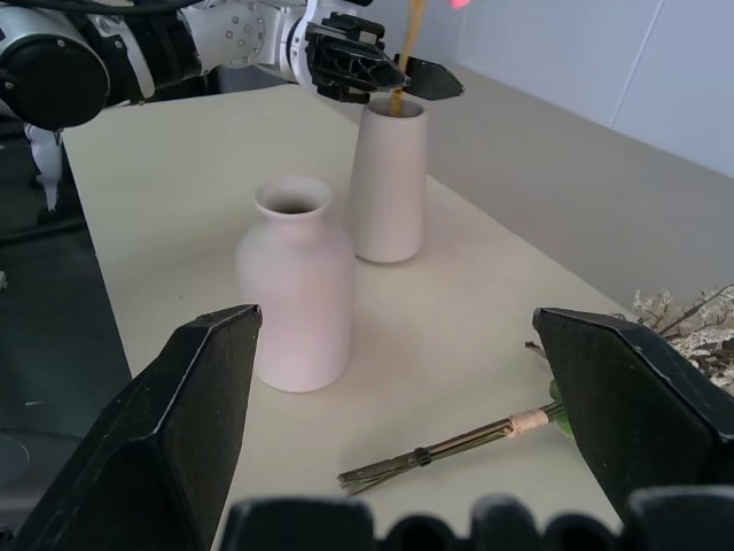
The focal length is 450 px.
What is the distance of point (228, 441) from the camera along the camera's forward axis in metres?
0.081

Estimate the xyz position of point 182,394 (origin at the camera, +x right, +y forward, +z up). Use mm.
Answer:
(-25, 63, -16)

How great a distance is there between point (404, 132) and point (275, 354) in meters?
0.201

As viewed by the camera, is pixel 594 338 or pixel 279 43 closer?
pixel 594 338

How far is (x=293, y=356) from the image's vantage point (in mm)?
298

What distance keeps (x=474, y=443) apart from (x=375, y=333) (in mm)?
123

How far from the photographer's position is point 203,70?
35.2 centimetres

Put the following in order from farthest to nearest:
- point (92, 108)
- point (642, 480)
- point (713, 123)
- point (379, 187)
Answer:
1. point (713, 123)
2. point (379, 187)
3. point (92, 108)
4. point (642, 480)

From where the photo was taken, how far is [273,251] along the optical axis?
0.260 metres

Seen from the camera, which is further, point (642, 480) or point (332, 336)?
point (332, 336)

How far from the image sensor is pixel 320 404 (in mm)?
318

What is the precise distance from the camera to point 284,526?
4.6 cm

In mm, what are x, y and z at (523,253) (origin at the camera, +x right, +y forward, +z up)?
(168, 478, 24)

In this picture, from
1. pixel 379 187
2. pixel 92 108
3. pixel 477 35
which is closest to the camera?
pixel 92 108

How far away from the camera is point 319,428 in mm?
304

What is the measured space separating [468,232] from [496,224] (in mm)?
40

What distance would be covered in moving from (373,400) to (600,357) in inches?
10.21

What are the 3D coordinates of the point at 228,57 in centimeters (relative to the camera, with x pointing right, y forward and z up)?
(-10.7, 35.8, 17.3)

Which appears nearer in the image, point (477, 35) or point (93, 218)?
point (93, 218)

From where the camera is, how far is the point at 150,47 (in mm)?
312

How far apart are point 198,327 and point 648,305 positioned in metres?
0.337

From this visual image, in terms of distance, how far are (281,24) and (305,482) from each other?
0.333 meters

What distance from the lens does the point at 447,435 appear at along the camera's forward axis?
0.305m
